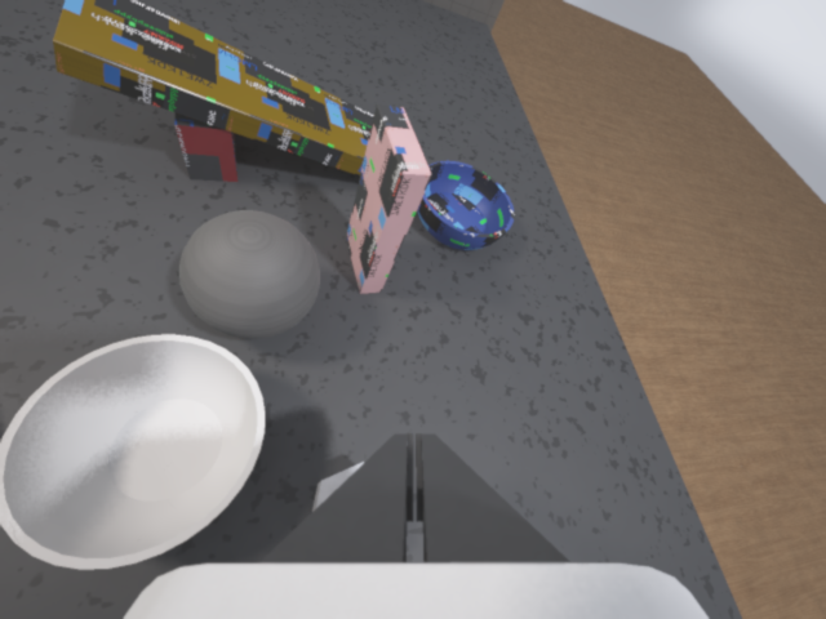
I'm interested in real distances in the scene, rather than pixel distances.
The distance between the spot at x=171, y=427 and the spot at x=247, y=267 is 0.092 m.
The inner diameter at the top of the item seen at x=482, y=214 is 0.083 m.
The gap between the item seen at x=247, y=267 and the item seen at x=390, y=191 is 0.033 m.
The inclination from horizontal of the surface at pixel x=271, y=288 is 48°.
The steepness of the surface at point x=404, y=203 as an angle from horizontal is 90°.
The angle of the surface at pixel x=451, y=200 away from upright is 89°.
